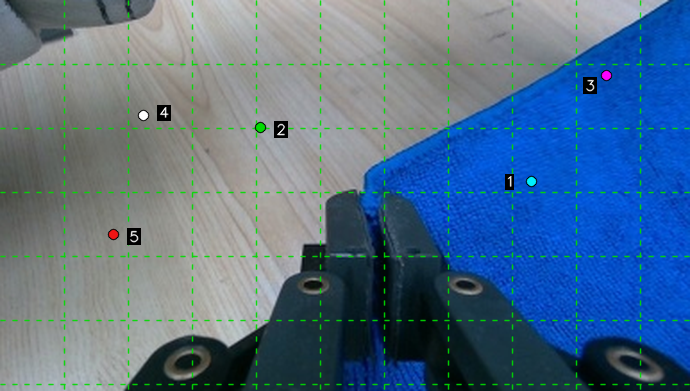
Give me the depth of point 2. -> 18.7 cm
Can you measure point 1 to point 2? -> 12.1 cm
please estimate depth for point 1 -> 15.0 cm
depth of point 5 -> 15.2 cm
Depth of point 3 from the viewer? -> 17.2 cm
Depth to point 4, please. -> 19.0 cm
